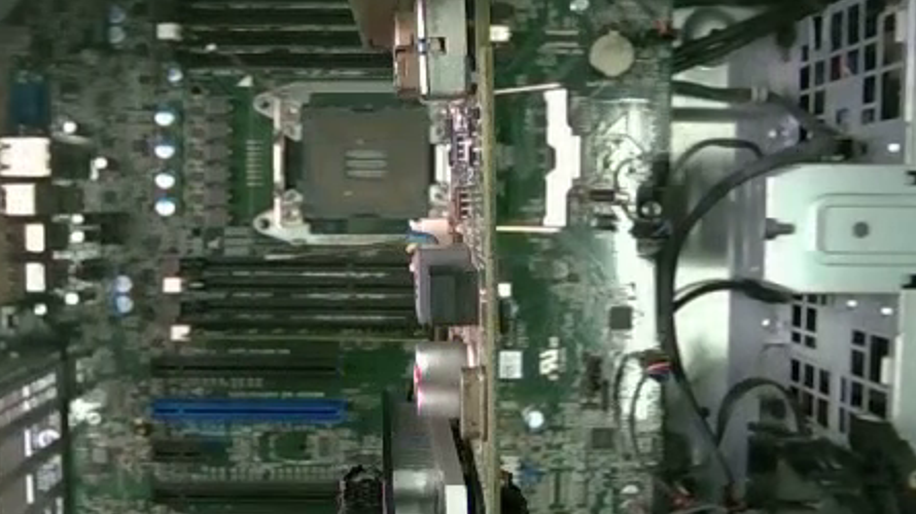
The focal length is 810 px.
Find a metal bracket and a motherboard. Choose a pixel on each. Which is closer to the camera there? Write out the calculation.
Metal bracket: at (853, 229), depth ~ 30.0 cm
Motherboard: at (221, 262), depth ~ 37.9 cm
Compare the depths: 30.0 < 37.9
Closer: metal bracket
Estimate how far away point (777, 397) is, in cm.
38.8
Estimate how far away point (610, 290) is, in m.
0.382
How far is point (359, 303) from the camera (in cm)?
38.2
